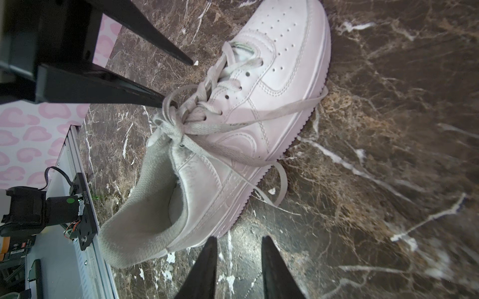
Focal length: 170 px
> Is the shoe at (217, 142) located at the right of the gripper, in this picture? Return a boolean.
false
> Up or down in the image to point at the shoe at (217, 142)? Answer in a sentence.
From the wrist cam's viewpoint, getting the tool on the shoe at (217, 142) means going up.
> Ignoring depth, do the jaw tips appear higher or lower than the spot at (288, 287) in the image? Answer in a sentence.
In the image, the jaw tips appear higher than the spot at (288, 287).
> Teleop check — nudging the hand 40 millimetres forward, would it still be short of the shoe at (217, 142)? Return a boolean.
true
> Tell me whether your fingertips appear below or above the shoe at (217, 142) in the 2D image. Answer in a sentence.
The fingertips appear below the shoe at (217, 142) in the 2D image.
